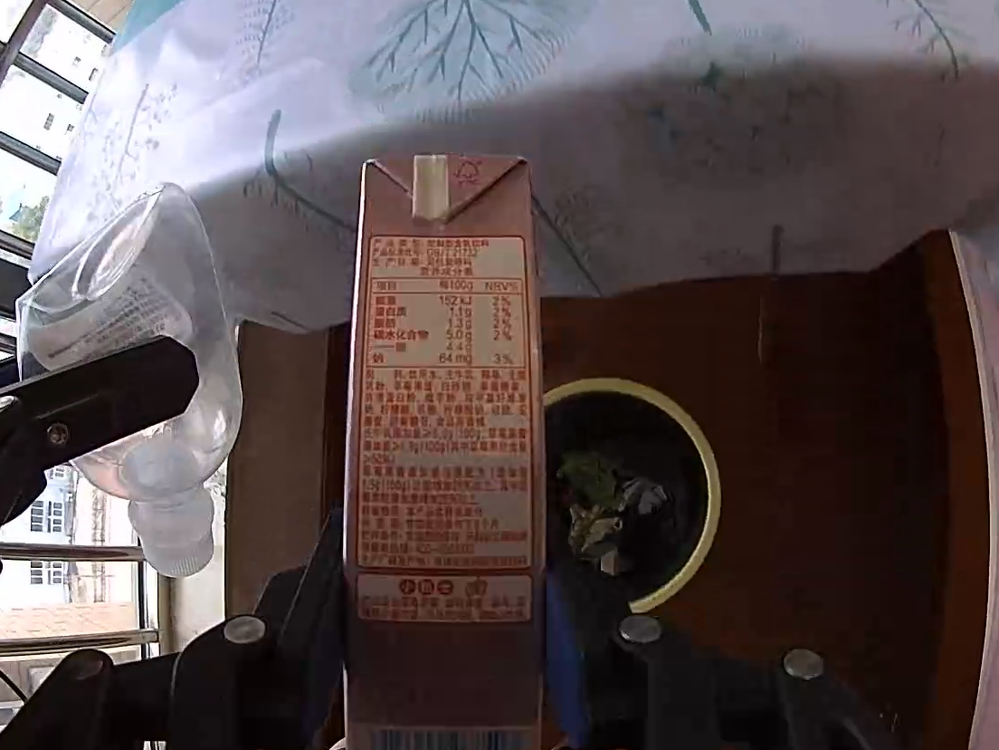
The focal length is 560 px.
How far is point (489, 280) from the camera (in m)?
0.110
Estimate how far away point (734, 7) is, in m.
0.117
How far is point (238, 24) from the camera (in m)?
0.226
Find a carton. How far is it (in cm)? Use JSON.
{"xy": [442, 457], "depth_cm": 10.2}
